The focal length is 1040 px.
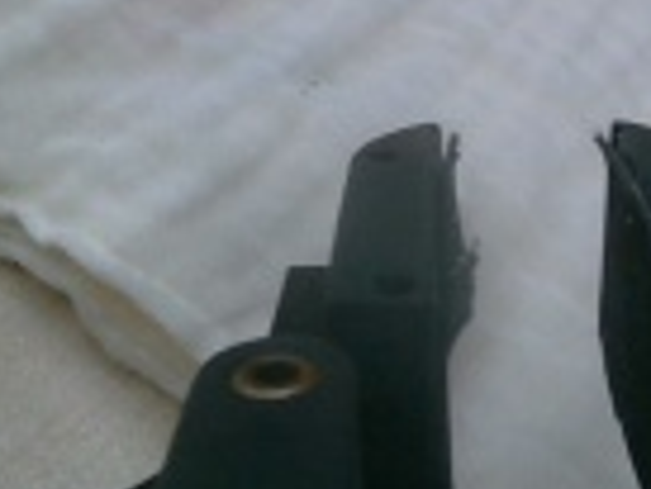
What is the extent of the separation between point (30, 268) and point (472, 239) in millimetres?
54

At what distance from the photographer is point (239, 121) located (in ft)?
0.453

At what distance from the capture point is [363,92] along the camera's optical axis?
145 millimetres

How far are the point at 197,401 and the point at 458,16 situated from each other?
0.101 metres

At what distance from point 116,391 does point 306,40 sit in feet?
0.180

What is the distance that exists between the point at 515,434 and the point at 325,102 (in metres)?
0.055

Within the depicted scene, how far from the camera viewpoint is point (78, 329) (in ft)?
0.421

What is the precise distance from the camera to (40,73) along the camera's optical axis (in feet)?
0.436

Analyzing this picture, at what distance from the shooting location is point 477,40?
0.506 feet

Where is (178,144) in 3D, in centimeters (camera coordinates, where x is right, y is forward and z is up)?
(-1.9, 13.4, 1.3)

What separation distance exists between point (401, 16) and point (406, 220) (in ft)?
0.247

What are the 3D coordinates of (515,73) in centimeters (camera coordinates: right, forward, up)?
(2.9, 15.3, 2.6)

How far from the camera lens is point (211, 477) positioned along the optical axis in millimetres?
64

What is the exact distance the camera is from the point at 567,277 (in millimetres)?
126

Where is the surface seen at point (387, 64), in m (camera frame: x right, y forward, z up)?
(0.009, 0.149, 0.026)

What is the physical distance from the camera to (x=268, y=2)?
0.147 meters

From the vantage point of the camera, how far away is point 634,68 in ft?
0.529
